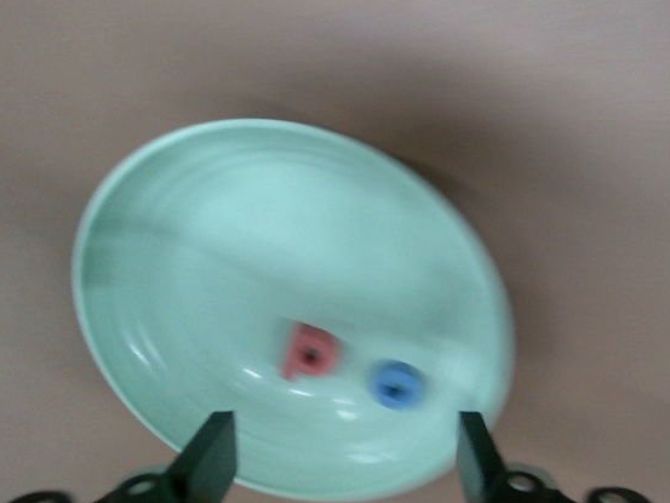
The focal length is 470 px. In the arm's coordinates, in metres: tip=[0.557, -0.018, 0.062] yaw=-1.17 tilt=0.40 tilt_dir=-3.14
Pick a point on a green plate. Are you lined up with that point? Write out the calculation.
Green plate: at (240, 230)
Where the gripper would land: (376, 322)
Error right in the picture ≈ -0.062 m
Error up in the picture ≈ 0.045 m
Picture right, in the arm's axes = (cos(yaw), sin(yaw)) = (cos(-1.17), sin(-1.17)) = (0.390, -0.921)
Picture up, in the arm's axes = (-sin(yaw), cos(yaw)) = (0.921, 0.390)
Move = error right × picture right + error up × picture up = -0.062 × (0.390, -0.921) + 0.045 × (0.921, 0.390) = (0.017, 0.075) m
New position = tip + move = (0.557, -0.018) + (0.017, 0.075) = (0.574, 0.057) m
Distance to move = √(0.017² + 0.075²) = 0.077 m
Lined up (within 0.02 m)? 0.077 ≥ 0.02, so no
